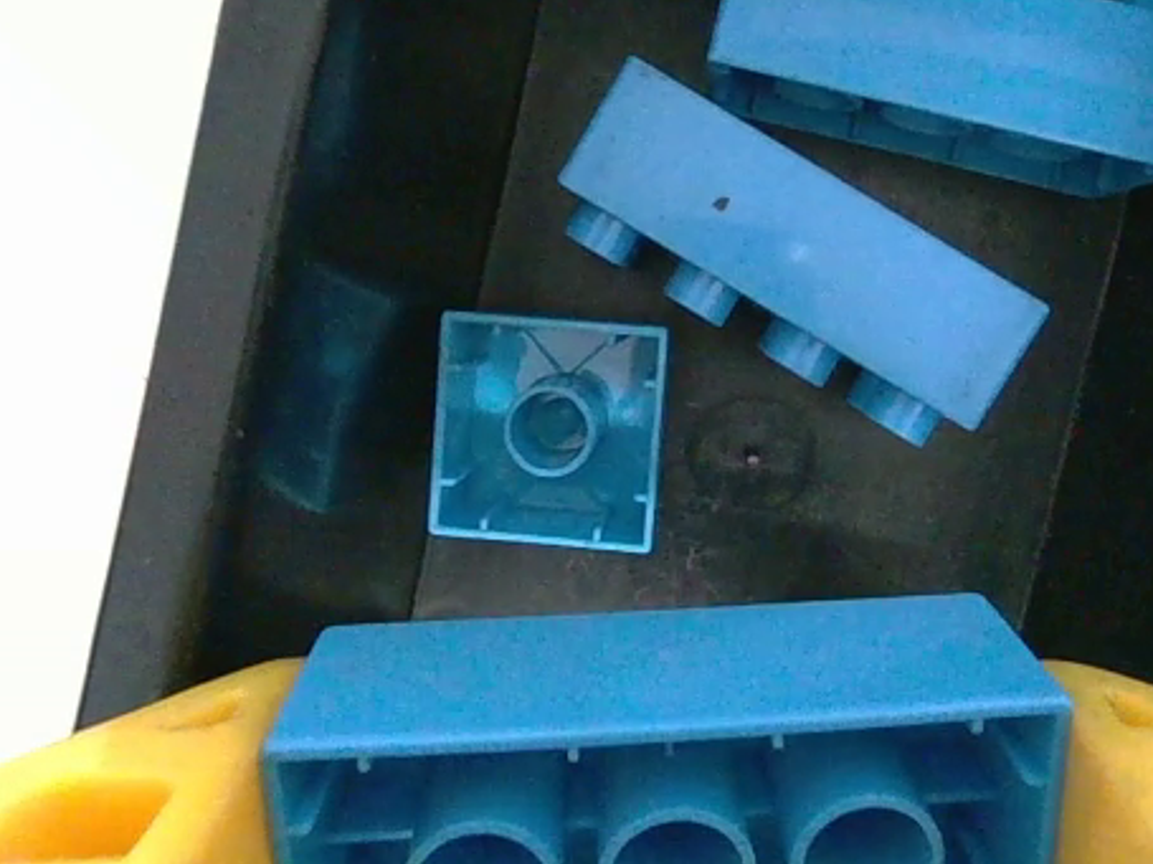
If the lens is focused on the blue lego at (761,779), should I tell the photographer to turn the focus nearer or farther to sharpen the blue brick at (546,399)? farther
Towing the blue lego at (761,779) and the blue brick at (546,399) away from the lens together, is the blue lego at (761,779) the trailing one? yes
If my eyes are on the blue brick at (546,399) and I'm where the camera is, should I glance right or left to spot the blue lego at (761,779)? right
